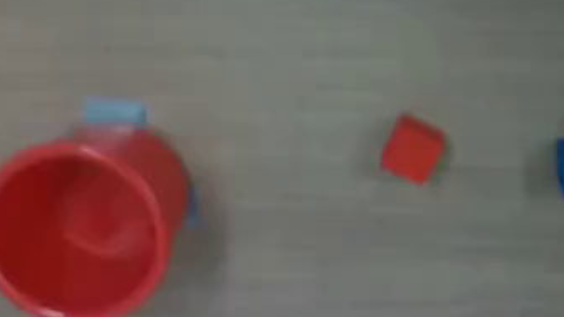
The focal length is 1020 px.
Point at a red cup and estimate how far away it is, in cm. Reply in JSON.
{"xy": [79, 213], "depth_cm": 56.6}
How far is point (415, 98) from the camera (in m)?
0.541
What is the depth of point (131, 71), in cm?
54.9
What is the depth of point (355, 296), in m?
0.573
